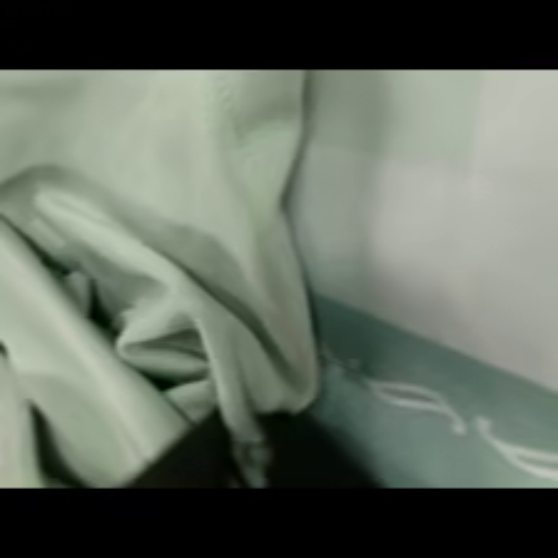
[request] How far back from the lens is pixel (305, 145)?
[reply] Its depth is about 151 mm.
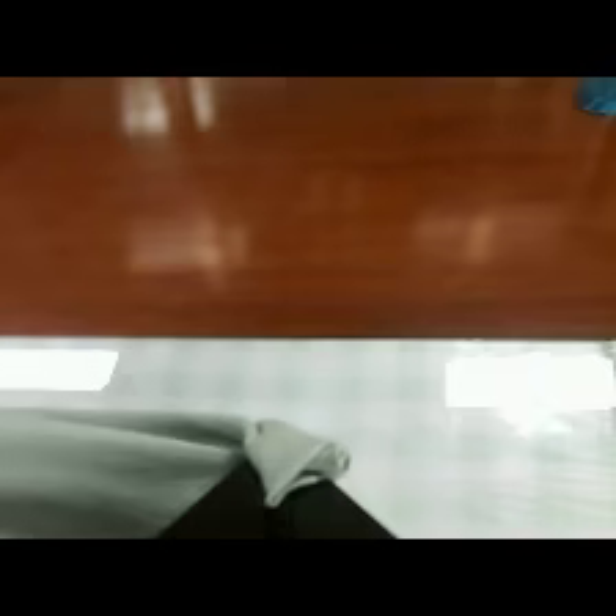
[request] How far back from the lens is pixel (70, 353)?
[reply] Its depth is about 850 mm.
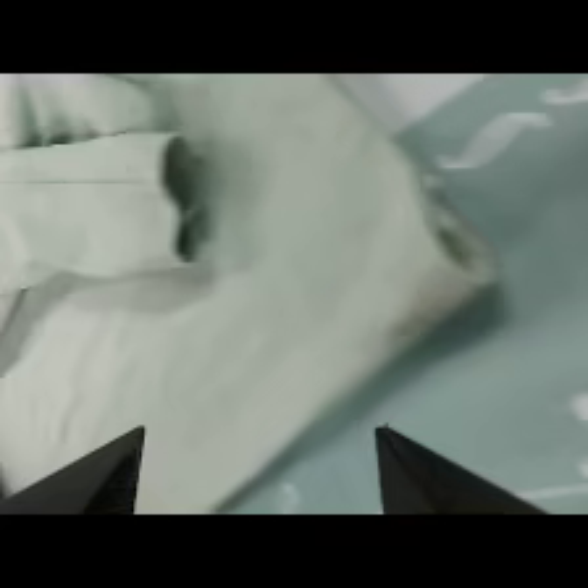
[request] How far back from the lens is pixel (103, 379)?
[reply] Its depth is about 408 mm.
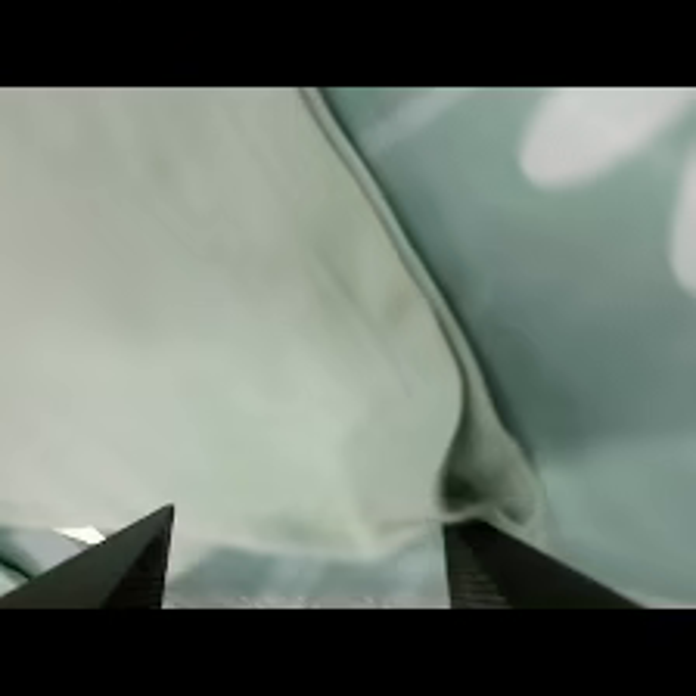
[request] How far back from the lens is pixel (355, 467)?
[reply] Its depth is about 214 mm.
